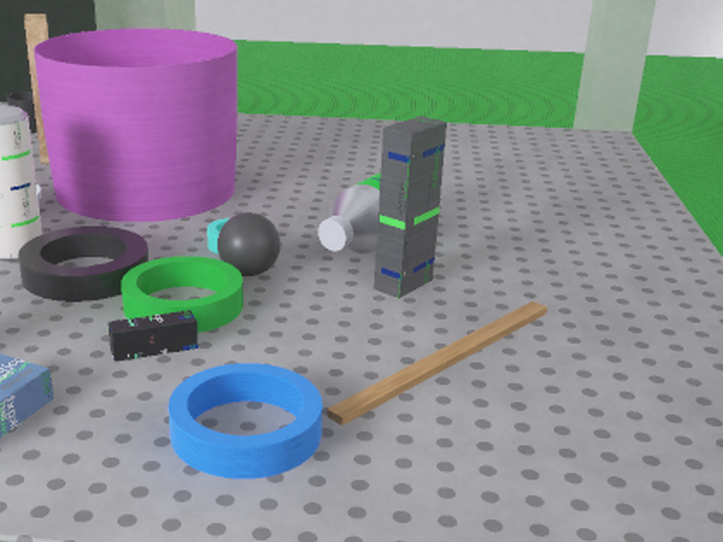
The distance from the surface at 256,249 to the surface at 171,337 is 14 centimetres.
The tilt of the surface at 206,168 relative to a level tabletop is 87°.
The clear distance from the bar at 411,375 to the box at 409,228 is 9 centimetres.
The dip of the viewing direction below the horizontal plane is 24°.
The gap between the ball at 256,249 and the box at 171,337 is 10 centimetres.
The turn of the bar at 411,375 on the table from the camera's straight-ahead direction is 42°.
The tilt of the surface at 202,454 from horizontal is 90°.
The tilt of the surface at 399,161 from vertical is 0°.
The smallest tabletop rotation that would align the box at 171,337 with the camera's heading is 65°.
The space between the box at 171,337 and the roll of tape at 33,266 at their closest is 9 centimetres.
